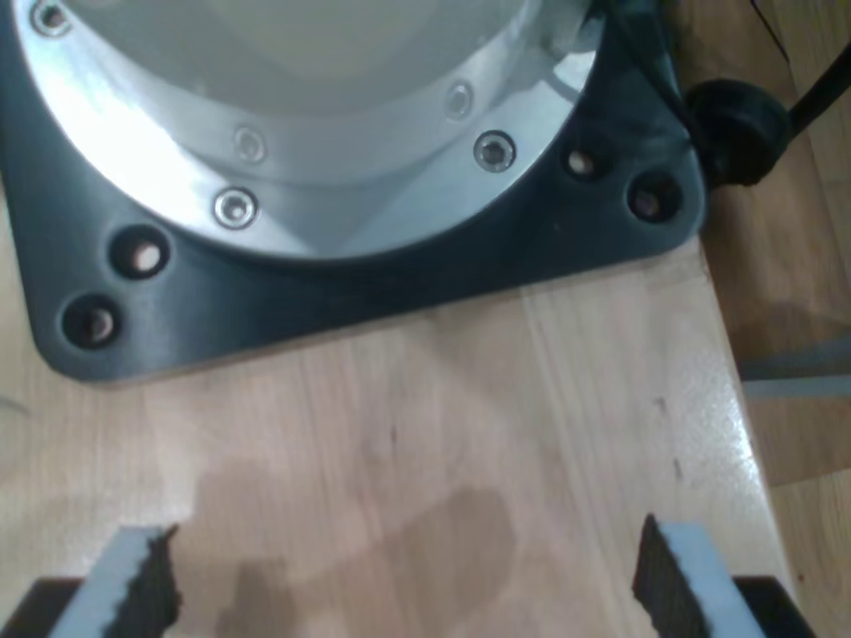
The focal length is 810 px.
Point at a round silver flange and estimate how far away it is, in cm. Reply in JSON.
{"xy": [347, 189], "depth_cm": 16.7}
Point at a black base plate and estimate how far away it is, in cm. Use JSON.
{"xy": [214, 305], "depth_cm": 17.5}
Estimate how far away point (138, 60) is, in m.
0.133
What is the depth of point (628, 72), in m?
0.188
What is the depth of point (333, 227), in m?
0.167
